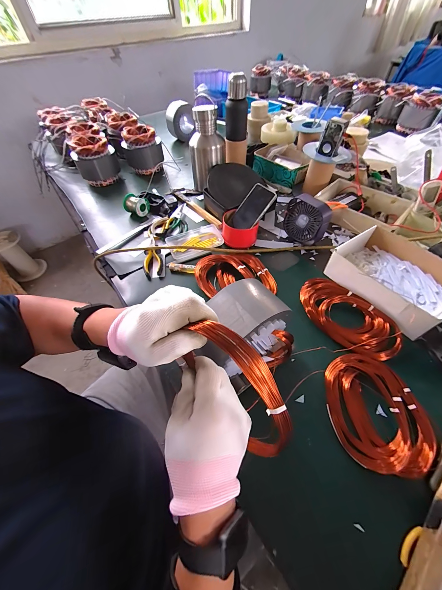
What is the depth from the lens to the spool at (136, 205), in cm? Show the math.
Edges: (123, 201), (149, 210)
Physical size across the line of sight ≈ 9.4 cm
Size in pixels = √((149 - 123)² + (210 - 201)²) = 28 px
Focal length ≈ 230 px
Depth = focal length × physical size / size in pixels = 230 × 9.4 / 28 = 77.2 cm
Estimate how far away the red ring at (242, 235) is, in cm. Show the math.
Edges: (235, 209), (235, 249)
Physical size across the line of sight ≈ 11.4 cm
Size in pixels = 249 - 209 = 40 px
Depth = focal length × physical size / size in pixels = 230 × 11.4 / 40 = 65.5 cm
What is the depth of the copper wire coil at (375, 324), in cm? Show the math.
Edges: (301, 287), (398, 353)
Physical size across the line of sight ≈ 25.6 cm
Size in pixels = √((398 - 301)² + (353 - 287)²) = 117 px
Depth = focal length × physical size / size in pixels = 230 × 25.6 / 117 = 50.3 cm
